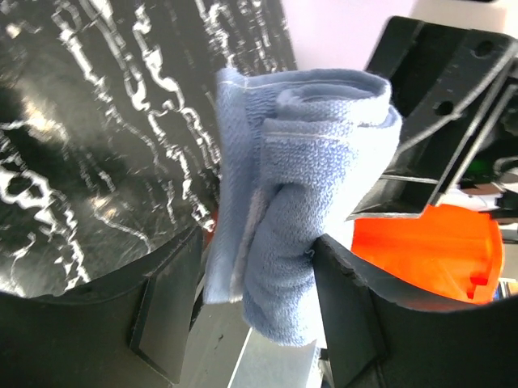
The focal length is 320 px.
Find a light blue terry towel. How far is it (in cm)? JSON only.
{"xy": [310, 137], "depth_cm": 11.0}
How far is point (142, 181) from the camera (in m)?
0.29
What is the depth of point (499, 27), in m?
0.18
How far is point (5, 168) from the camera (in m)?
0.19
